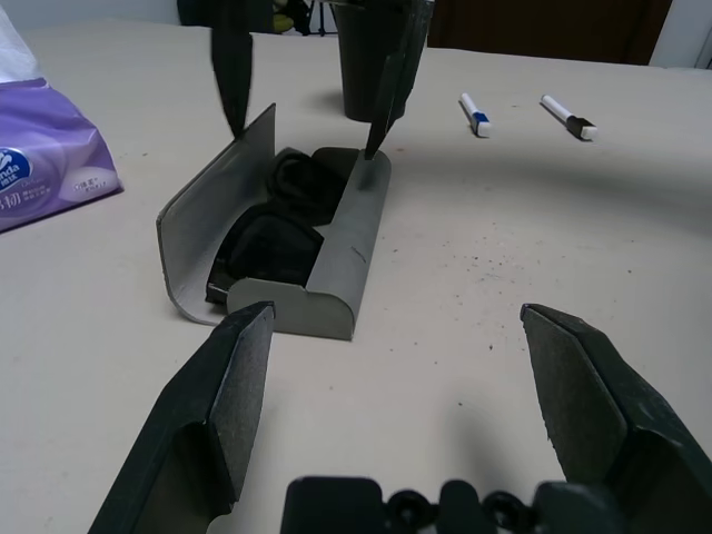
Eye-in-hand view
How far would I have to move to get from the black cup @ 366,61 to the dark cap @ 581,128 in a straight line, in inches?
7.6 inches
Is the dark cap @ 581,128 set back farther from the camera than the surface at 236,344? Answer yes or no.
yes
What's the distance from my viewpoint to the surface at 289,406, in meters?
0.162 meters
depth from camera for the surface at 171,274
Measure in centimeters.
18.8 centimeters
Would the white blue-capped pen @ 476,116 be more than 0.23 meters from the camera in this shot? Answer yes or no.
yes
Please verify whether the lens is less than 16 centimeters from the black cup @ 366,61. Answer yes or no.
no
